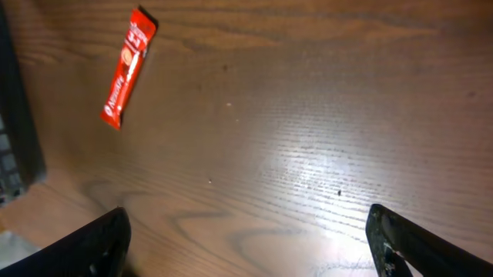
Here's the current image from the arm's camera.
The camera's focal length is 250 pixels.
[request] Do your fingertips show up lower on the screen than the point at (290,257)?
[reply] Nope.
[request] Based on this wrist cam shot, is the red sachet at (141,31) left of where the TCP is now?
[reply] Yep
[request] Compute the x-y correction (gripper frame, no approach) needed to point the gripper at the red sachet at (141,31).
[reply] Go 11.0cm to the left and 6.4cm up.
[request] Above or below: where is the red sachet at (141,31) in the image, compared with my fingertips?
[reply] The red sachet at (141,31) appears above the fingertips in the image.
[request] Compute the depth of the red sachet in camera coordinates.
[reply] It's about 26.3cm away.
